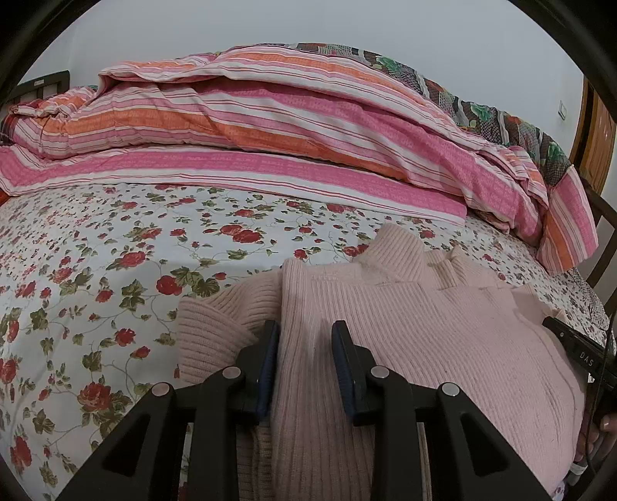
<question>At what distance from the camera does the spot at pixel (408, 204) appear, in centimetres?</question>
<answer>33.4 centimetres from the camera.</answer>
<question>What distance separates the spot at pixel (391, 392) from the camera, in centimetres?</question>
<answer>I'd say 6.6 centimetres.</answer>
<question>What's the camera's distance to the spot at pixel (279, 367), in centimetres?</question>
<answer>It's roughly 9.3 centimetres from the lens.</answer>
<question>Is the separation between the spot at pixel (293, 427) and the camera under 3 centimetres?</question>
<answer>No</answer>
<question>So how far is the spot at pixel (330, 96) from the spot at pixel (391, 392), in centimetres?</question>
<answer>About 36.7 centimetres.</answer>
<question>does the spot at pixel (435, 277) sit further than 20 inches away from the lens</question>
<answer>No</answer>
